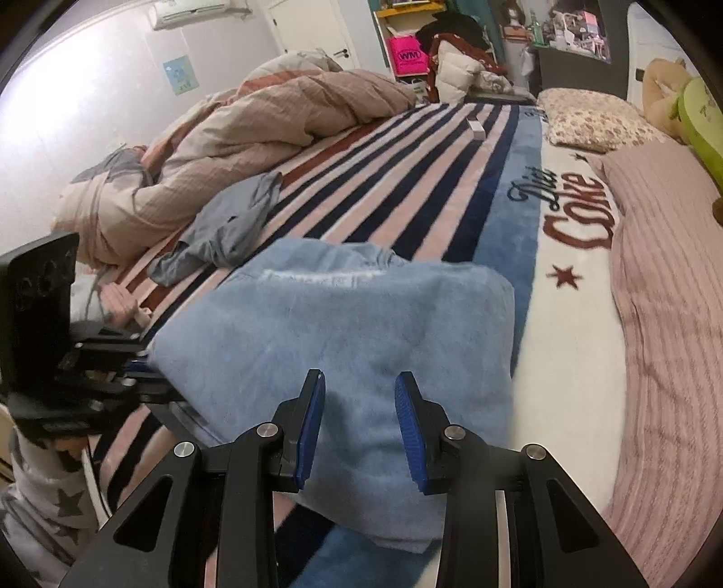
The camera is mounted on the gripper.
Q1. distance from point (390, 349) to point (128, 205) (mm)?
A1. 677mm

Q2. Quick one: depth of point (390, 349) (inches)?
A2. 5in

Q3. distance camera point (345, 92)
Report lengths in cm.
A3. 63cm

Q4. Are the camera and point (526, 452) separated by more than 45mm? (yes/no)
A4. yes

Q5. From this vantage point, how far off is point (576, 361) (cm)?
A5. 16cm

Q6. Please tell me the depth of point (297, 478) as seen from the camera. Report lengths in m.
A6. 0.06m

